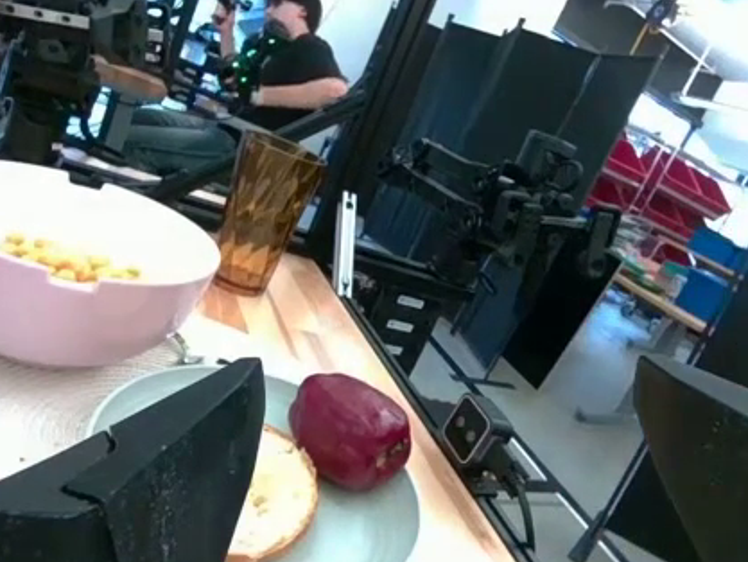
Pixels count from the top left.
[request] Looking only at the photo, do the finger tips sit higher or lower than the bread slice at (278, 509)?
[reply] higher
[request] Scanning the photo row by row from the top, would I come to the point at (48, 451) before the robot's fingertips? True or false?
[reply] false
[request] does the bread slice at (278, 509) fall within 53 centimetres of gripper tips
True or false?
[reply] true
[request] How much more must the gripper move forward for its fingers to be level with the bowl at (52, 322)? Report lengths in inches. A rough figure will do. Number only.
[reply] 8
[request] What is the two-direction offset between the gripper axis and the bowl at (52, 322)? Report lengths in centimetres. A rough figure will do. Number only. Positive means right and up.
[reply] (-20, -7)
